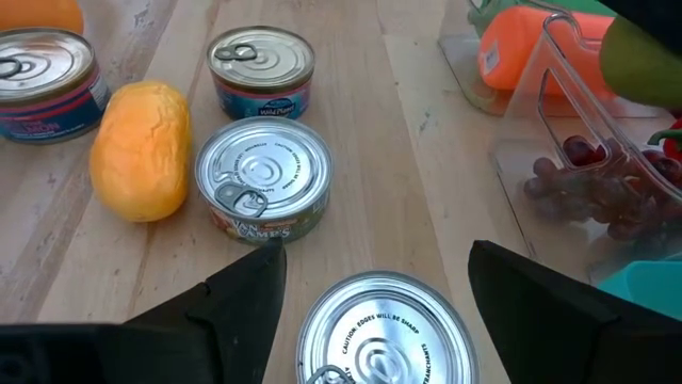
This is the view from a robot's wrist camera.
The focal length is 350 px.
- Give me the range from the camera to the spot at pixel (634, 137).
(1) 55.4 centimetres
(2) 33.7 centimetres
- 2
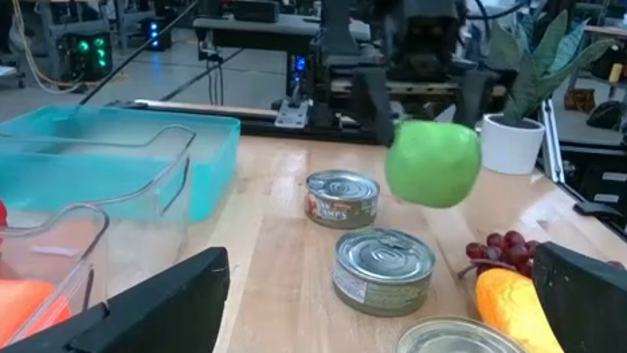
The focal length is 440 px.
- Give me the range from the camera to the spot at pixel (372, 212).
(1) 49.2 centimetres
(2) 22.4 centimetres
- 1
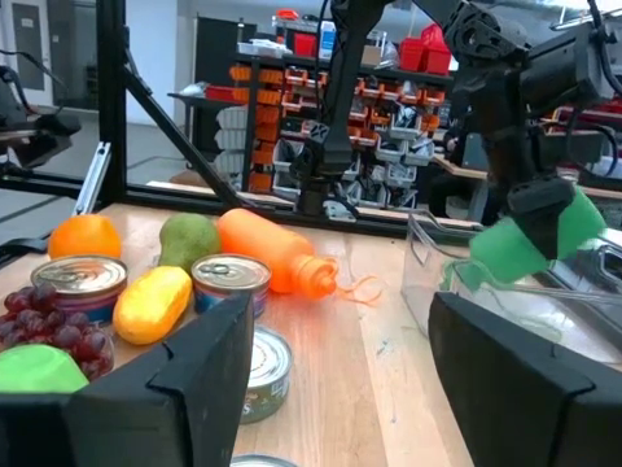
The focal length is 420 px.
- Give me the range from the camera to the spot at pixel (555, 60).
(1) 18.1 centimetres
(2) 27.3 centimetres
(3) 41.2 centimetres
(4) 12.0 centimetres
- 3
